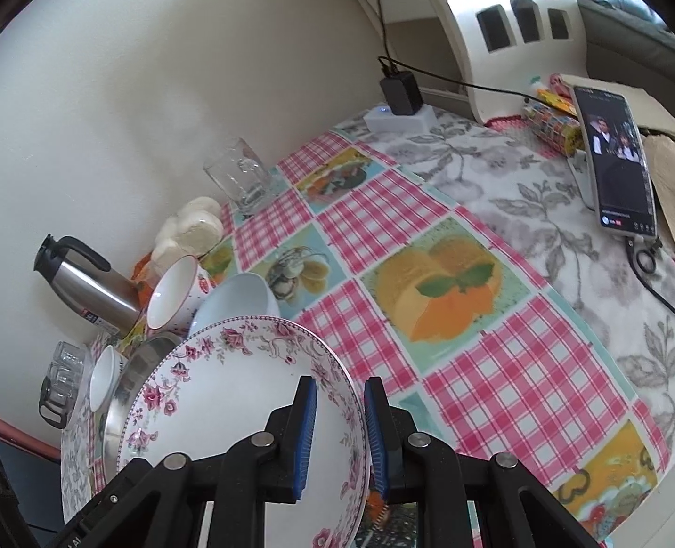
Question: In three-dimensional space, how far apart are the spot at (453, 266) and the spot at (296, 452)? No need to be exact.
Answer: 0.22 meters

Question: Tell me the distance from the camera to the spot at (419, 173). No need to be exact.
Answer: Looks like 0.34 meters.

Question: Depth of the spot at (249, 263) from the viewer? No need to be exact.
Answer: Maybe 0.39 meters.

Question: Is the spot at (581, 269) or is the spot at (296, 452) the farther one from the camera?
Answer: I'd go with the spot at (581, 269).

